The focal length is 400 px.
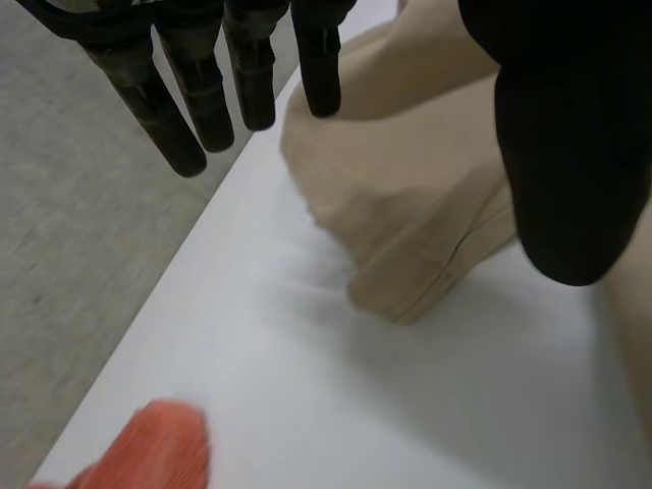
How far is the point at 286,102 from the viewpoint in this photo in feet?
1.759

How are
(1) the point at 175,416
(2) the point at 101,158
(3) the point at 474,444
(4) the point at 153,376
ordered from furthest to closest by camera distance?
(2) the point at 101,158 > (4) the point at 153,376 > (1) the point at 175,416 > (3) the point at 474,444

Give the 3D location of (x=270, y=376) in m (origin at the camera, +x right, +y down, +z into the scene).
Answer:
(-0.032, 0.074, 0.230)

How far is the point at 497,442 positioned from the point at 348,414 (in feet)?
0.218

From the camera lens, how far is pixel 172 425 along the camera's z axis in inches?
9.71

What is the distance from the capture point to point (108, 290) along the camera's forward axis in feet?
1.547

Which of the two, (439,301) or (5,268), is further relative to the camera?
(5,268)

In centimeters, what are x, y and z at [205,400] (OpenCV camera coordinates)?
(-8.0, 10.1, 26.3)

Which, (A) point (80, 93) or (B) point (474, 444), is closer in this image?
(B) point (474, 444)

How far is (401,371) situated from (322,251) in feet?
0.367

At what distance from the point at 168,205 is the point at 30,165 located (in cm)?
14.7

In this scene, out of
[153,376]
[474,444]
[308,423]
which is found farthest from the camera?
[153,376]

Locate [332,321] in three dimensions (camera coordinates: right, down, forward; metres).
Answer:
(0.003, 0.040, 0.219)

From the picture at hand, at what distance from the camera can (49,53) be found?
0.425 meters

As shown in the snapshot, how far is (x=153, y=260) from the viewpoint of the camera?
500 mm

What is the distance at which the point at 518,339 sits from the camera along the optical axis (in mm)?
145

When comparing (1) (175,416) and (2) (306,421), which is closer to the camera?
(2) (306,421)

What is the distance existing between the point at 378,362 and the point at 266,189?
26.1 cm

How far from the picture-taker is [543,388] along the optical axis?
13.0 cm

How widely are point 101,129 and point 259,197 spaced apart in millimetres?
216

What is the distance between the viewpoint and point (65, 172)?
440 mm

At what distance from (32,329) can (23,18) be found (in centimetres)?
32.6

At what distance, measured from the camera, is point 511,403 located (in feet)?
0.441
